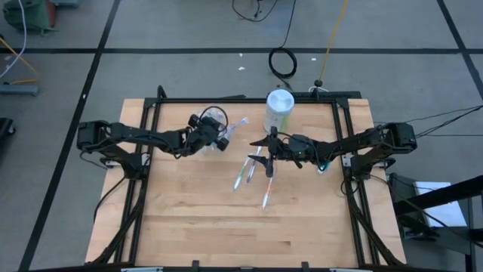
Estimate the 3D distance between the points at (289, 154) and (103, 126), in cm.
60.0
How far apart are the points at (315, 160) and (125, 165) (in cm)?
67.6
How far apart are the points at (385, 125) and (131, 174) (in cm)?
88.4
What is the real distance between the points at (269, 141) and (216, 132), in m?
0.208
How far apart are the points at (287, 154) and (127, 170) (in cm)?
59.3
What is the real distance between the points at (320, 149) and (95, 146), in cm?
68.8
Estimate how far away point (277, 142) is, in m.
0.785
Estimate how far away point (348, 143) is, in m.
0.742
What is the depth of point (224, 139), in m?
0.916
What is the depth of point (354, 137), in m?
0.732
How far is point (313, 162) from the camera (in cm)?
79.6
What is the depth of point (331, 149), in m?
0.782
